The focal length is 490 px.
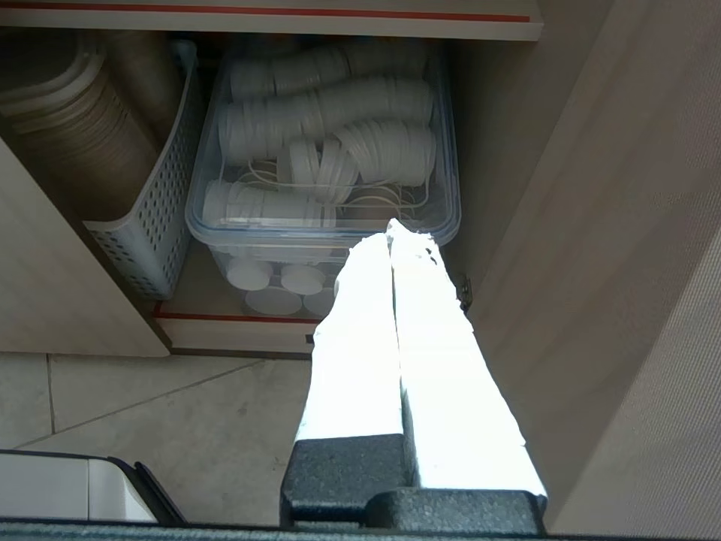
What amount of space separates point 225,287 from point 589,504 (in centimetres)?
56.3

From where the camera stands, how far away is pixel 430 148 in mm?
641

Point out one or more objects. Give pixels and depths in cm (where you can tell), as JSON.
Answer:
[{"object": "perforated basket", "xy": [149, 232], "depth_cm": 62.4}, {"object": "clear plastic bin", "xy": [446, 217]}]

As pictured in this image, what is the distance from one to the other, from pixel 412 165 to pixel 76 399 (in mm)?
621

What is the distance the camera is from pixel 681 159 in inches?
9.19

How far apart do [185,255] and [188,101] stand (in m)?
0.231

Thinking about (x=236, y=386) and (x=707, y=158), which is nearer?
(x=707, y=158)

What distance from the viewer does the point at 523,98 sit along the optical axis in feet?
1.426

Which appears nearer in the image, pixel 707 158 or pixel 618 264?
pixel 707 158

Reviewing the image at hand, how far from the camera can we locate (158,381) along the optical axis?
2.484 ft

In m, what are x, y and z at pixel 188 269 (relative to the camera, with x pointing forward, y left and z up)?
(0.757, 0.272, 0.002)

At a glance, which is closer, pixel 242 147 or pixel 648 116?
pixel 648 116

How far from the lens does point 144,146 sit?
61.1 cm

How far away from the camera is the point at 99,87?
52.0 cm

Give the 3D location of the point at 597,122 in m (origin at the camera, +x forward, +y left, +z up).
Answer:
(0.306, -0.149, 0.093)

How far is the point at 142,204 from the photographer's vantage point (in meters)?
0.586

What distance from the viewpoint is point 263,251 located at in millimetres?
553

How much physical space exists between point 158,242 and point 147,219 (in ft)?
0.165
